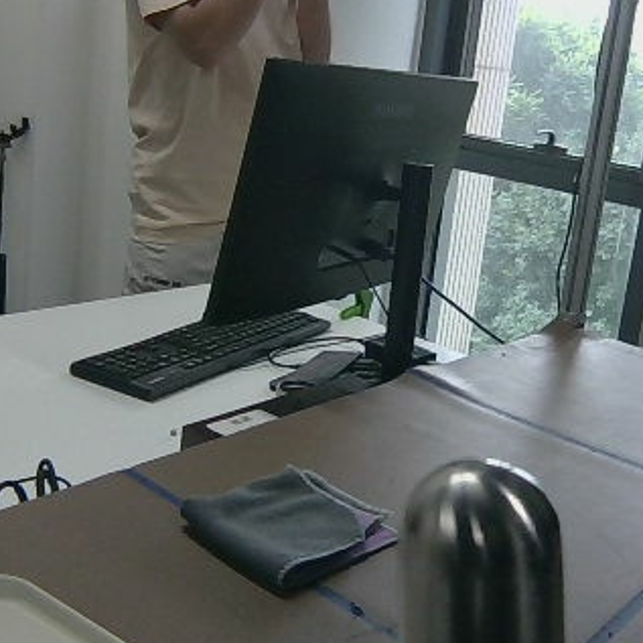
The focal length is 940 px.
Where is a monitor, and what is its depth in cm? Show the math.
Pixel: (325, 183)
Endpoints: (315, 302), (372, 69)
Span in the image = √((372 − 315)² + (302 − 69)²) = 240 px
True span ≈ 31.3 cm
Depth = focal length × true span ÷ span in the image = 940 × 31.3 ÷ 240 = 122.6 cm
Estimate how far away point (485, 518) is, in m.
0.12
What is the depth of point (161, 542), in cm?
69.9
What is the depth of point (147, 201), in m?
1.89
